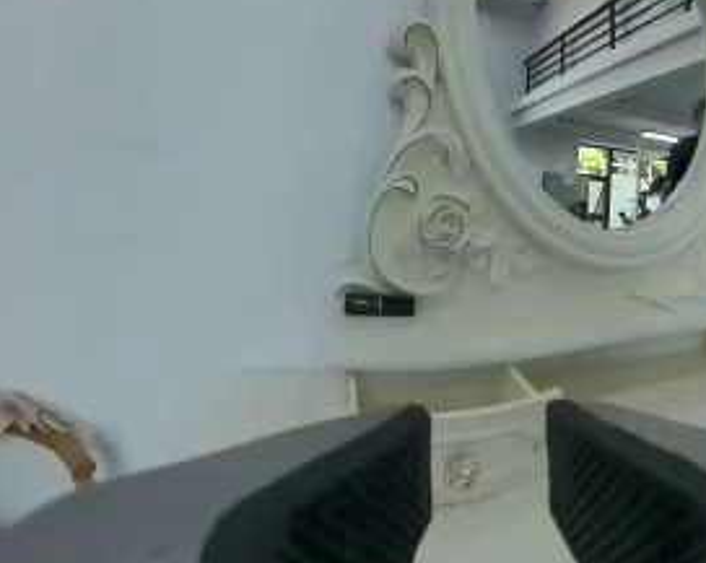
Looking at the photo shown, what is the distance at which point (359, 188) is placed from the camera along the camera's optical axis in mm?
443

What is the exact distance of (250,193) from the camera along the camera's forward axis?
0.446 m

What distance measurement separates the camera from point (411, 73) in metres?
0.374

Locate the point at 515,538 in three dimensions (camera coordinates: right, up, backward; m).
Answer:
(0.095, -0.179, -0.233)

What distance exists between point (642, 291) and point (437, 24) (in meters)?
0.444

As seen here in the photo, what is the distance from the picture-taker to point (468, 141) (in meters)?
0.394

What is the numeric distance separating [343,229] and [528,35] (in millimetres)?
339

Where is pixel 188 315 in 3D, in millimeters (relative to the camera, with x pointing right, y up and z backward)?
(-192, -42, -476)

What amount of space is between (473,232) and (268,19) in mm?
342

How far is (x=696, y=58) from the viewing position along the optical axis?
400mm

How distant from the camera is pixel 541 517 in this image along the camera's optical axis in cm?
24.5

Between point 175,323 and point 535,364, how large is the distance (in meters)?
0.428

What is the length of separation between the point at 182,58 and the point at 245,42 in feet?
0.245

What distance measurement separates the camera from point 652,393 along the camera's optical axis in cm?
37.1

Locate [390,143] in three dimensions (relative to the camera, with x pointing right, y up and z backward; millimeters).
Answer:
(38, 156, -431)

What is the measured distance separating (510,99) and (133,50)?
0.454 meters

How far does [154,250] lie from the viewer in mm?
460

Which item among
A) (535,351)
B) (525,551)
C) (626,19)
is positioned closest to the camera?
(525,551)

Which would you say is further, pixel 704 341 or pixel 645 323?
pixel 704 341

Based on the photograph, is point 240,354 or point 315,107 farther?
point 240,354

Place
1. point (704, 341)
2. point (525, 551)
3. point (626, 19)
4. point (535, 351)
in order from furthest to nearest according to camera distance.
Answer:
point (704, 341)
point (626, 19)
point (535, 351)
point (525, 551)

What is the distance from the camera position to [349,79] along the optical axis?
41.6 centimetres
